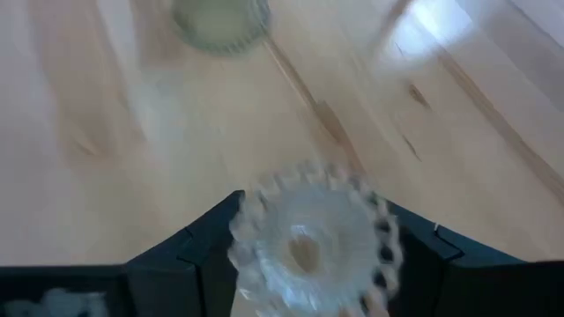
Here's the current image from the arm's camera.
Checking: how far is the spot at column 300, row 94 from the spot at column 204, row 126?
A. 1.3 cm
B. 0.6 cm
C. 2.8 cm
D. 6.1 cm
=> D
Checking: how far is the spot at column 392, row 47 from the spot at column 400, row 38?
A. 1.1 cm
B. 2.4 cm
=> A
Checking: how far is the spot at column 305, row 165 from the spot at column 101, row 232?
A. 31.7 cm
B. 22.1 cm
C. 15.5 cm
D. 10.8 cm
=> D
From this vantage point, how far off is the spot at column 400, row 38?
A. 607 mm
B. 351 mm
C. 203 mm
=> C
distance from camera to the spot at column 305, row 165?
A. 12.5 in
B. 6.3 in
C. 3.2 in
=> B
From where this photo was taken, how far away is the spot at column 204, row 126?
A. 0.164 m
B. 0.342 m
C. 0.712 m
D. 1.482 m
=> A
